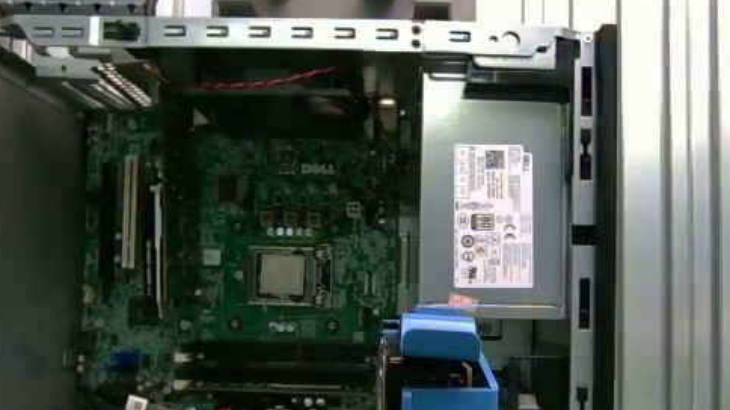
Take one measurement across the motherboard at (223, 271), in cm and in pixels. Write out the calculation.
Actual span ≈ 23.9 cm
Edge pixels: (84, 265), (395, 279)
Apparent span = √((395 - 84)² + (279 - 265)²) = 311 px
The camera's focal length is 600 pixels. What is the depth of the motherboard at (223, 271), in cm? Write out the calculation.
Depth = focal length · actual span / apparent span = 600 · 23.9 / 311 = 46.1 cm
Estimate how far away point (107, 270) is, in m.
0.453
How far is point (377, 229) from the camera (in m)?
0.460
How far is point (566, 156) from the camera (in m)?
0.319
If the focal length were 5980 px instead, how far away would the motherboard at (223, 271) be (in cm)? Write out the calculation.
Depth = focal length · actual span / apparent span = 5980 · 23.9 / 311 = 459.6 cm
